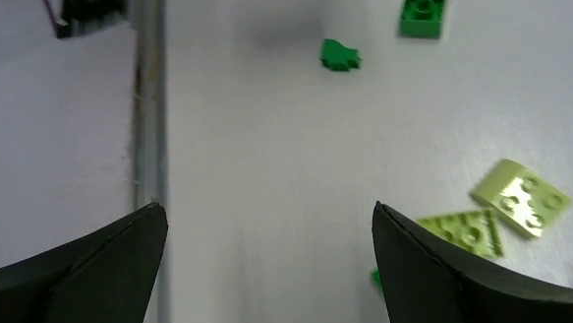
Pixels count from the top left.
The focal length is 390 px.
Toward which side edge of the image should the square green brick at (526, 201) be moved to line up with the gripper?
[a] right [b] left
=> [b]
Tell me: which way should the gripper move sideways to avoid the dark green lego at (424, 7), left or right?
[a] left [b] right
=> [a]
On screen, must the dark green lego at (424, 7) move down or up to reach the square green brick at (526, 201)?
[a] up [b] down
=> [b]
